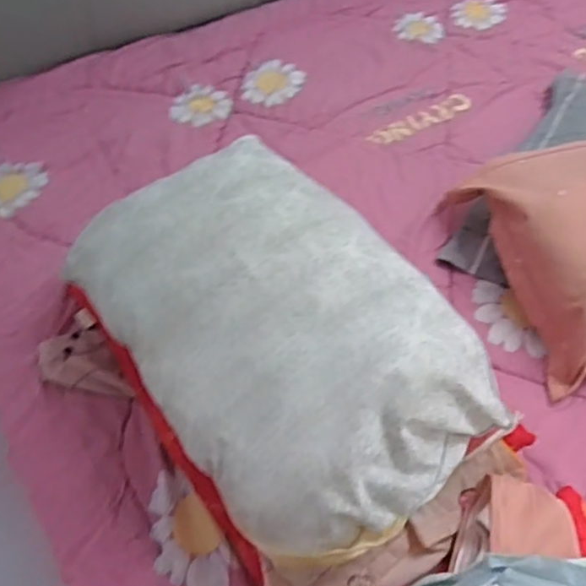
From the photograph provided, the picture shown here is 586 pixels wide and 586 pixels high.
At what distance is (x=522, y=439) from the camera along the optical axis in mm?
798

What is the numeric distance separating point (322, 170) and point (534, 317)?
1.537 feet

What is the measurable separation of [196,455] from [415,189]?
0.69m

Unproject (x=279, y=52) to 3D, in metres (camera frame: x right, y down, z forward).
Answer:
(-0.032, -0.550, 1.413)

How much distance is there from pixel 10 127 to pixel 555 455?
3.729ft

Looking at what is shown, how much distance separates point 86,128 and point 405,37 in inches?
29.61

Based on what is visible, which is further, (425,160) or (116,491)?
(425,160)

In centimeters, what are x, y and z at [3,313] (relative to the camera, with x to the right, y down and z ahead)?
(-45.7, 3.3, 97.9)

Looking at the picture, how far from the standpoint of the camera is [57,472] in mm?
839

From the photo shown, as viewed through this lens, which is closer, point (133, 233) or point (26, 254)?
point (133, 233)

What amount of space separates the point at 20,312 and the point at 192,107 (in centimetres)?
55.2

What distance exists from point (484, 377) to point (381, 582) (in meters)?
0.28

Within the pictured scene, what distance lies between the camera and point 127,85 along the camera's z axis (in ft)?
4.29

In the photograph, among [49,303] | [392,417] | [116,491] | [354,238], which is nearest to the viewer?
[392,417]

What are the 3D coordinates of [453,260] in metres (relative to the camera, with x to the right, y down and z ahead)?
(0.273, -0.055, 1.045)

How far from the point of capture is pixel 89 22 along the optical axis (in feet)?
4.30

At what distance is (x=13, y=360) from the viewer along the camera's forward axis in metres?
0.96

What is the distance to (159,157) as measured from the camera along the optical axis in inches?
47.09

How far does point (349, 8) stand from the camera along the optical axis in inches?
59.78

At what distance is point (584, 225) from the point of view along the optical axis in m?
0.90

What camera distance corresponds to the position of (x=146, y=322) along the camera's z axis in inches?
28.24

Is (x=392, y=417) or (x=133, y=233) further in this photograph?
(x=133, y=233)

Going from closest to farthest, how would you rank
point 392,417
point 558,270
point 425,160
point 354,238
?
point 392,417, point 354,238, point 558,270, point 425,160
